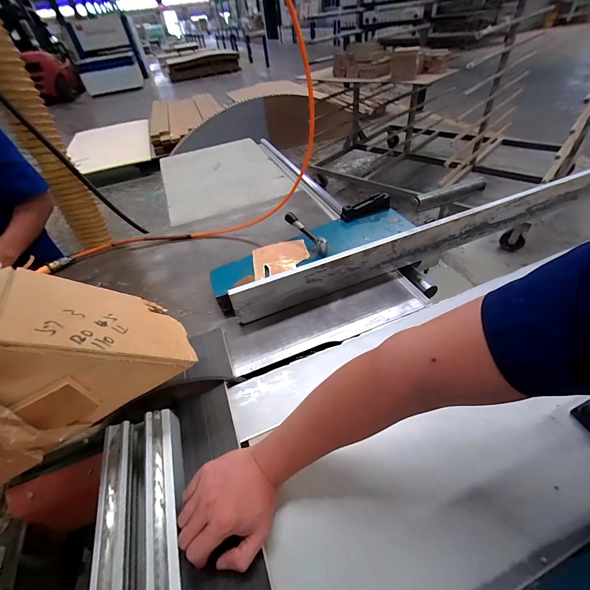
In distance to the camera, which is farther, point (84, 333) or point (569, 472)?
point (569, 472)

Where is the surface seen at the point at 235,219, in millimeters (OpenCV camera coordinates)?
(-198, -252, 944)

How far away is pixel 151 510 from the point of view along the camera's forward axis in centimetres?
33.5

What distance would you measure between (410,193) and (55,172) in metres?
2.228

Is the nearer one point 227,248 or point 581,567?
point 581,567

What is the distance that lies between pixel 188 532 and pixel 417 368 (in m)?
0.313

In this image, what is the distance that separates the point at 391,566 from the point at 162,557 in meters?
0.259

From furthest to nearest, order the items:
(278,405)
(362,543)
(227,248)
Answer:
(227,248) → (278,405) → (362,543)

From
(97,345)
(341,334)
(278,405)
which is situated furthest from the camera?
(341,334)

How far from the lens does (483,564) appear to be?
32.1 centimetres

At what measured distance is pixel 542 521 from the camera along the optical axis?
34.3cm

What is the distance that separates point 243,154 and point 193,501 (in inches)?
55.23

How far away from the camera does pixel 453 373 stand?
230 mm

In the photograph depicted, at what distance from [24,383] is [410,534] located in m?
0.464

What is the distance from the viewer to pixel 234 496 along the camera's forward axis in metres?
0.328

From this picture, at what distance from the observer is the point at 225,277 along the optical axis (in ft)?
2.122

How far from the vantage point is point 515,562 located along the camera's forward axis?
0.321 meters

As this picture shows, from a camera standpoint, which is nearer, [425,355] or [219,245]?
[425,355]

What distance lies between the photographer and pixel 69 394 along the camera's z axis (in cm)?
29.8

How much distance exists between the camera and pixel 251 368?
0.535m

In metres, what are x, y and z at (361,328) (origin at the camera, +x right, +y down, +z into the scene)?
(0.134, 0.068, 0.574)

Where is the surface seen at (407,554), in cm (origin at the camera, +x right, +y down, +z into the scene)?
(13.3, 30.7, 33.4)

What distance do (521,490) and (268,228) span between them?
776 millimetres
